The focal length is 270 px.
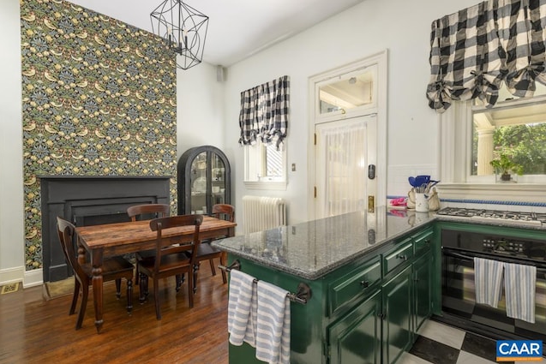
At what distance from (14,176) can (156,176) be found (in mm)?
1466

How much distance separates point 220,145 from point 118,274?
123 inches

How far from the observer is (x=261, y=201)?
4.14 m

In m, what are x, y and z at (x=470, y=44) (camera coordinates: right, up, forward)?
(1.72, 1.19, 2.38)

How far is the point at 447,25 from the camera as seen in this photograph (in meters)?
2.51

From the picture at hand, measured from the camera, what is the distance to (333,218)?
7.15 ft

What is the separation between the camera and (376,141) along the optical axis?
304cm

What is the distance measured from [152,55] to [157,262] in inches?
120

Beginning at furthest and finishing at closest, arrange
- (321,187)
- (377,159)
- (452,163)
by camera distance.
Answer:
(321,187) > (377,159) > (452,163)

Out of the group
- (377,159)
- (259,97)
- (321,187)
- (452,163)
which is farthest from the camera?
(259,97)

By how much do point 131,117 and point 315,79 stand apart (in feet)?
8.30

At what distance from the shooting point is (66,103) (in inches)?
125

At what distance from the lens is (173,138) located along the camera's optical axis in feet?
13.5

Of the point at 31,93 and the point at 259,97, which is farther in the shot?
the point at 259,97

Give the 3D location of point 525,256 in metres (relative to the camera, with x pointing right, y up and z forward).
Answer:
(1.65, -0.49, 1.79)

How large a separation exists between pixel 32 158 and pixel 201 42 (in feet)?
8.54

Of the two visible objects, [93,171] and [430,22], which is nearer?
[430,22]

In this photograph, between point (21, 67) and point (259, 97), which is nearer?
point (21, 67)

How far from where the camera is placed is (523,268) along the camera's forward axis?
5.82 ft

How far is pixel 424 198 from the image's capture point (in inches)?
93.7

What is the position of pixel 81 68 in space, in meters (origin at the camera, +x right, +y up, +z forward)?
(-2.30, 1.36, 3.27)

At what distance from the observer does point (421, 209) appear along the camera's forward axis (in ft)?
7.80

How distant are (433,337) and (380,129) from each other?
6.51ft
